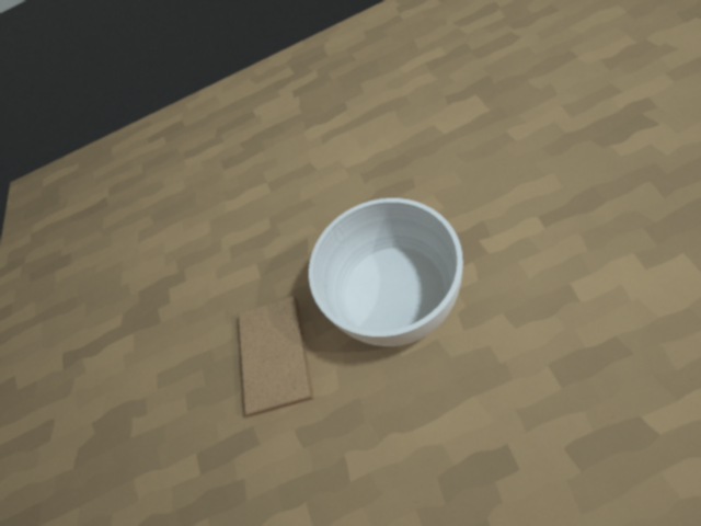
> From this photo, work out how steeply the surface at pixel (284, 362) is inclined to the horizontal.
0°
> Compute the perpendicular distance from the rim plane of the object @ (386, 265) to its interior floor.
5.0 cm
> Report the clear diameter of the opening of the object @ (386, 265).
9.8 cm
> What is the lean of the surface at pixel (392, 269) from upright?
90°
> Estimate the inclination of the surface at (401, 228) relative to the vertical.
13°
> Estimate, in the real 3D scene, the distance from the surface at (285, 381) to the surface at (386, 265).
11.9 cm
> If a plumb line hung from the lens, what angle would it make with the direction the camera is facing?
31°
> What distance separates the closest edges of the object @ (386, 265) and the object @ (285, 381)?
3.1 cm
